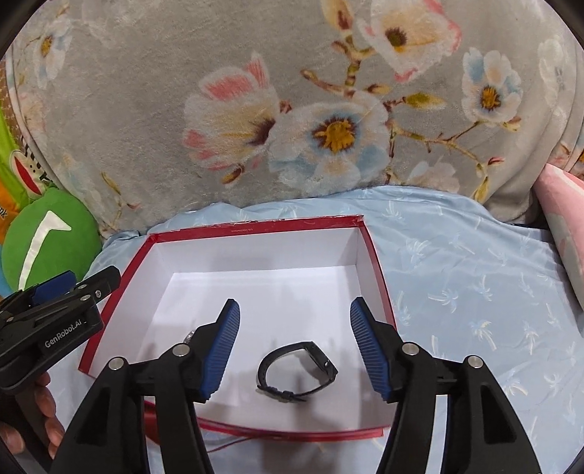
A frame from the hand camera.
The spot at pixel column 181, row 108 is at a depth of 30.4 centimeters.
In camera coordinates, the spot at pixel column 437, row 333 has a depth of 24.0 centimeters.
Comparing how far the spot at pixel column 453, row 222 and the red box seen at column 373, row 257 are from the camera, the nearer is the red box seen at column 373, row 257.
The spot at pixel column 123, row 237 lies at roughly 50.9 centimeters from the camera.
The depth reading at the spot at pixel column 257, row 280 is 35.1 centimeters.
